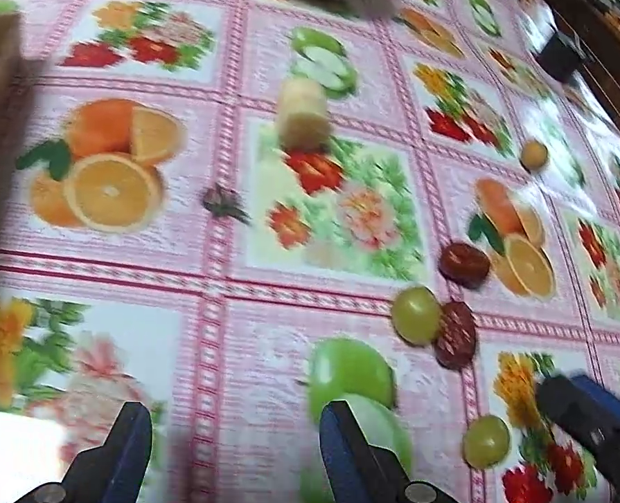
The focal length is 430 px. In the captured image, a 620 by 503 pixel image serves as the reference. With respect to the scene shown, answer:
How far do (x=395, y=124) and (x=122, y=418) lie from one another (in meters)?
0.24

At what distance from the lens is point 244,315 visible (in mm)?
170

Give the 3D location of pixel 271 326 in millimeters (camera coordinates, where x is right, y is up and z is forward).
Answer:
(-15, -30, 171)

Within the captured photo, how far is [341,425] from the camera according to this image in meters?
0.10

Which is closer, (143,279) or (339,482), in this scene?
(339,482)

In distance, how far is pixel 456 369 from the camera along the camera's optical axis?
19.1 cm

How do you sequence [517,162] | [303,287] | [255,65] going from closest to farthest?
[303,287], [255,65], [517,162]

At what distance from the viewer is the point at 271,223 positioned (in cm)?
19.8

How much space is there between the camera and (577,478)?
0.598 feet

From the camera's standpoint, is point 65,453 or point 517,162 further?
point 517,162

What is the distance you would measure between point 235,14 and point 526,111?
0.907ft

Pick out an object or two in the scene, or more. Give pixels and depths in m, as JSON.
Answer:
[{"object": "green grape", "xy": [486, 441], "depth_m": 0.159}, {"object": "printed tablecloth", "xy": [228, 277], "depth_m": 0.176}]

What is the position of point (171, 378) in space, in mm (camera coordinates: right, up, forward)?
(-50, -46, 146)

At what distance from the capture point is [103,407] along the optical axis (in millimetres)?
131

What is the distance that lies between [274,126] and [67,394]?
162 mm

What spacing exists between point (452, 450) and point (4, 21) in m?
0.33

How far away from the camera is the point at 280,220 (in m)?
0.20

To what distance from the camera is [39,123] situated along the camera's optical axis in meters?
0.18
